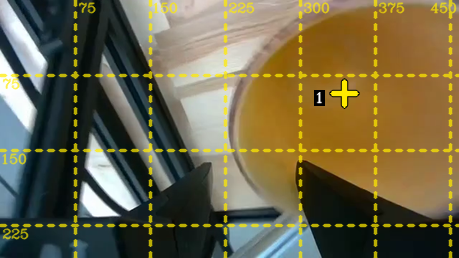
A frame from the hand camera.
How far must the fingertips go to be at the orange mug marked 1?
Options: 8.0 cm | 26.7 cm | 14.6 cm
8.0 cm
